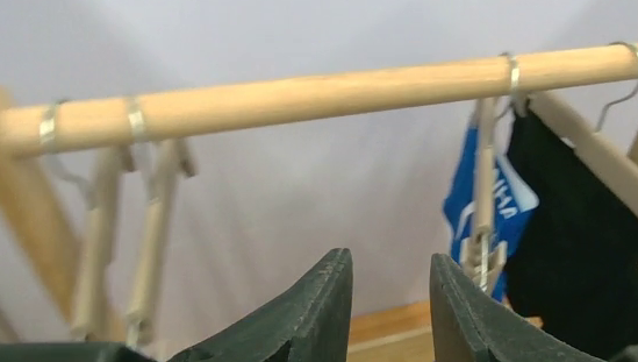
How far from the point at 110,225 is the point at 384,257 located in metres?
0.524

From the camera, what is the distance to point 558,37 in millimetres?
630

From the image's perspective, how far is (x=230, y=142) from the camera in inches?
24.55

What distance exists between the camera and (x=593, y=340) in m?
0.405

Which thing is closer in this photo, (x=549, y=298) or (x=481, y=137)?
(x=481, y=137)

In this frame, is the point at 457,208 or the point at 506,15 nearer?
the point at 457,208

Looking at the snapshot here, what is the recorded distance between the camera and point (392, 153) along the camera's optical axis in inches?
26.95

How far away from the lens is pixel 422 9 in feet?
1.879

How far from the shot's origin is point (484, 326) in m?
0.085

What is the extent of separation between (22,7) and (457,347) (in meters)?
0.542

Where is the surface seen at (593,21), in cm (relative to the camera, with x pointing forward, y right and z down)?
(62.7, 36.4, -21.2)

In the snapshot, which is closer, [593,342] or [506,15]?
[593,342]

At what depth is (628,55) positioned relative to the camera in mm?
346

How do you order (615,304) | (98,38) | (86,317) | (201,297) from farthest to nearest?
(201,297) → (98,38) → (615,304) → (86,317)

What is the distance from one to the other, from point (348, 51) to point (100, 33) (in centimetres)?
25.4

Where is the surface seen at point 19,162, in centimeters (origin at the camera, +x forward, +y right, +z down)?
(29.6, -16.2, -1.0)

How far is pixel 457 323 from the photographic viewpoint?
0.292 ft

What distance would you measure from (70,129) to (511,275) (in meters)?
0.442

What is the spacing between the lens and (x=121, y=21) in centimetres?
52.2

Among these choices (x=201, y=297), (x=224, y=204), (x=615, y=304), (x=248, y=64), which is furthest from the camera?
(x=201, y=297)

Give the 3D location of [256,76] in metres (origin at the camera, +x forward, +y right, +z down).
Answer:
(0.581, -0.068, -0.117)

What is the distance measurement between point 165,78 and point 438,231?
46.5 cm

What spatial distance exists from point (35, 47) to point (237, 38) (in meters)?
0.189
